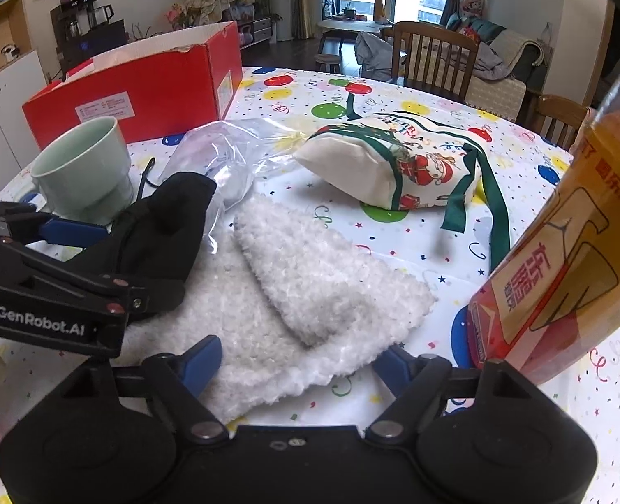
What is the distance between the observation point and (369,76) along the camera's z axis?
2.076m

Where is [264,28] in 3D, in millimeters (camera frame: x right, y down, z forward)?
(-545, -2919, 3189)

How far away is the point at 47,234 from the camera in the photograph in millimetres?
138

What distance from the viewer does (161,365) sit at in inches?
3.28

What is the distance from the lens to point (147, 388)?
0.075 metres

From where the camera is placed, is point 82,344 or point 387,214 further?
point 387,214

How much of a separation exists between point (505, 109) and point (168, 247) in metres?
1.839

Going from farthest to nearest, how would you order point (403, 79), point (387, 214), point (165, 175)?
1. point (403, 79)
2. point (165, 175)
3. point (387, 214)

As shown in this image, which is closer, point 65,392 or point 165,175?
point 65,392

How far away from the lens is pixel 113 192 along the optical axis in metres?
0.206

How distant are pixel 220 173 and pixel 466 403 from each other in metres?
0.215

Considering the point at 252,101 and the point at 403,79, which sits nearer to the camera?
the point at 252,101

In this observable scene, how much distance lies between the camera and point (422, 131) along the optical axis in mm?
259

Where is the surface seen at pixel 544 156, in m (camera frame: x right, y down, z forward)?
(0.331, -0.140, 0.324)

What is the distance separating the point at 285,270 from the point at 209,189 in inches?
2.49

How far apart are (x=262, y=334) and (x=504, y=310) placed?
124 millimetres

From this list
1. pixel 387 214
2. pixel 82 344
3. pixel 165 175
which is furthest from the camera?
pixel 165 175

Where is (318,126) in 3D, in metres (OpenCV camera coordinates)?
(0.010, -0.139, 0.321)

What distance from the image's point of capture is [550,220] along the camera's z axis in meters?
0.095

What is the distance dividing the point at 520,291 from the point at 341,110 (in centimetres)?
31.2

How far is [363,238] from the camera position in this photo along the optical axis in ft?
0.692

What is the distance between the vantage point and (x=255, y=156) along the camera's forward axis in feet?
0.856

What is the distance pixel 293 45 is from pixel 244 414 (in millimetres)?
4445
